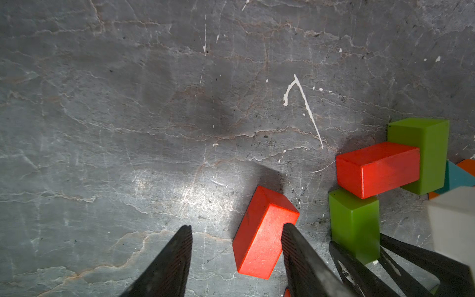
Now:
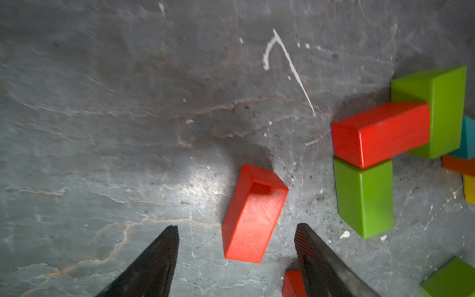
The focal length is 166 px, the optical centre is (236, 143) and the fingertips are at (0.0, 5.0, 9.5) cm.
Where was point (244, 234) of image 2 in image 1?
[258, 251]
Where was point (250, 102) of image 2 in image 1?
[269, 132]
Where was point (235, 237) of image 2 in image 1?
[249, 253]
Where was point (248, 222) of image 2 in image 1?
[262, 240]
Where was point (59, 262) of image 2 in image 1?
[78, 266]
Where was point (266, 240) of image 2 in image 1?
[276, 258]
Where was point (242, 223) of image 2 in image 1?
[257, 240]
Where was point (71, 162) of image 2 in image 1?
[106, 173]
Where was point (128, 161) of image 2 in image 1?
[157, 176]
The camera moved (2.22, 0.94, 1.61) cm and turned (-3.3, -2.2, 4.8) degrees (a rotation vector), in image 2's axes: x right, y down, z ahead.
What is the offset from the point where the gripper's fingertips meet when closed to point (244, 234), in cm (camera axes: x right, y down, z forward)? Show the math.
In image 1: (258, 251)
Lens distortion: small
Corrected for the turn = (258, 251) rotated by (3.3, 2.2, -4.8) degrees = (272, 236)
Disparity in x = 272 − 244 = 28 px
Pixels from centre = 272 − 236 = 36 px
Depth = (focal length × move right − pixels from centre × move ahead) / disparity = (166 × 2.22 − 36 × 1.61) / 28 = (368.52 − 57.96) / 28 = 310.56 / 28 = 11.1 cm
Right of the camera ≈ 0.5 cm
Down from the camera ≈ 5.7 cm
Offset = (right, down, depth) − fingertips = (0.5, 5.7, 11.1) − (0.0, 5.0, 9.5) = (0.5, 0.7, 1.6) cm
Between the fingers? maybe
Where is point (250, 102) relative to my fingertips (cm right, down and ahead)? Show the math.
In image 1: (269, 132)
Lens distortion: small
Corrected for the turn = (269, 132) rotated by (3.3, 2.2, -4.8) degrees = (274, 119)
Disparity in x = 274 − 250 = 24 px
Pixels from centre = 274 − 236 = 38 px
Depth = (focal length × move right − pixels from centre × move ahead) / disparity = (166 × 2.22 − 38 × 1.61) / 24 = (368.52 − 61.18) / 24 = 307.34 / 24 = 12.8 cm
Right of the camera ≈ 1.0 cm
Down from the camera ≈ -2.9 cm
Offset = (right, down, depth) − fingertips = (1.0, -2.9, 12.8) − (0.0, 5.0, 9.5) = (1.0, -7.9, 3.3) cm
Between the fingers? no
